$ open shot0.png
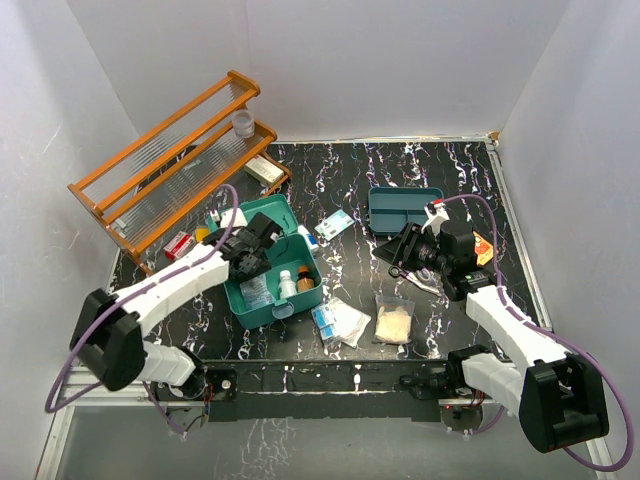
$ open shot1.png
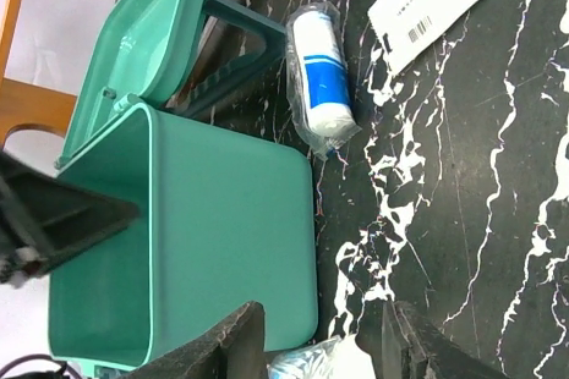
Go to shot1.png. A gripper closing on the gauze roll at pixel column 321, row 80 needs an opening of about 4cm.
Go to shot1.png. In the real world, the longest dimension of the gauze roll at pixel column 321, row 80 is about 11cm.
